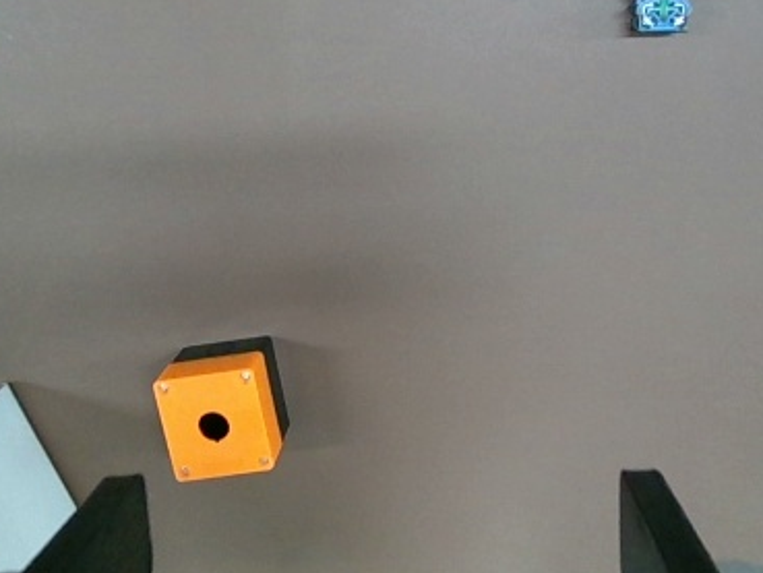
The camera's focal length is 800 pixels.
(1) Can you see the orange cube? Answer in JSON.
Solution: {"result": true}
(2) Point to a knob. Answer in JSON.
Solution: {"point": null}
